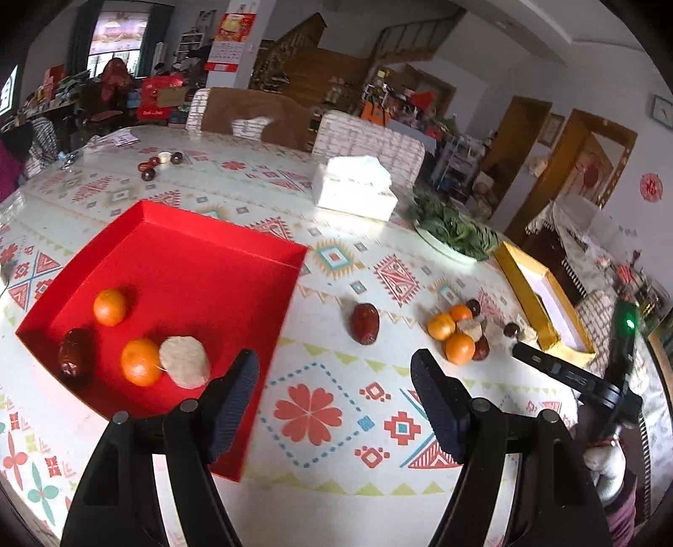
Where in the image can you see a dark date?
(73,351)

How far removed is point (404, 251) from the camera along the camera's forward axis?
0.414 meters

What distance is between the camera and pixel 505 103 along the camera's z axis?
2639 mm

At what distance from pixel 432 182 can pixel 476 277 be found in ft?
12.534

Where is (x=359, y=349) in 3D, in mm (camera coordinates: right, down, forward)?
(24, 65, 250)

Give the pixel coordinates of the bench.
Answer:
(337,400)

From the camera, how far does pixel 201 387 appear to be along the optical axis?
0.167 m

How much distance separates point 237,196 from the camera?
384 mm

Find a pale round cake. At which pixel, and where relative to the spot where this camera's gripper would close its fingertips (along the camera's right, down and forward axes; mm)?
[185,360], offset (-104, 19, 21)

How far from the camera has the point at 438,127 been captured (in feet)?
7.639

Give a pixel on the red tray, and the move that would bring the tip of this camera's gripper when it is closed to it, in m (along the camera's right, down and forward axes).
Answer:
(235, 252), offset (-0.117, -0.071, 0.155)

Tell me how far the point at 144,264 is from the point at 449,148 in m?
4.198

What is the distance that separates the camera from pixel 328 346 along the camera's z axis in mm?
241

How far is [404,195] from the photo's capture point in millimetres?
634

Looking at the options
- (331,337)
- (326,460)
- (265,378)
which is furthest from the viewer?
(331,337)

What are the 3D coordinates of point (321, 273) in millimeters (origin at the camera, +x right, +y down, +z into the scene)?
(-17, -13, 312)

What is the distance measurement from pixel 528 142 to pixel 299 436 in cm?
370.2

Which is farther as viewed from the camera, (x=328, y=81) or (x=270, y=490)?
(x=328, y=81)

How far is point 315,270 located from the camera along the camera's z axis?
0.314 metres

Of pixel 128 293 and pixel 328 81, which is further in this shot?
pixel 328 81

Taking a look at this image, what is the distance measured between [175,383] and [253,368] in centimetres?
11.5
